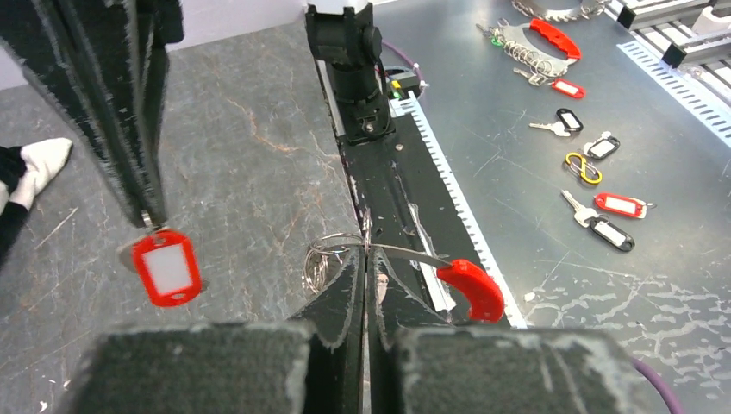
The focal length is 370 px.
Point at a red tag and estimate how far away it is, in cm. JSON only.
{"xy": [163, 256], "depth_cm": 15.0}
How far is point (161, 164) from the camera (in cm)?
53.9
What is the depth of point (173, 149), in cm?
55.4
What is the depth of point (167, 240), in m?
0.147
